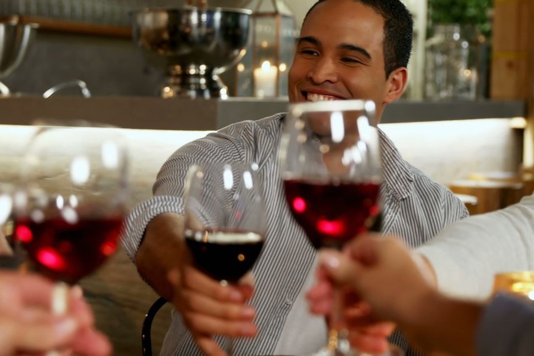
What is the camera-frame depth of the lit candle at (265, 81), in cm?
310.0
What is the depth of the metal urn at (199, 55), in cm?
247.7
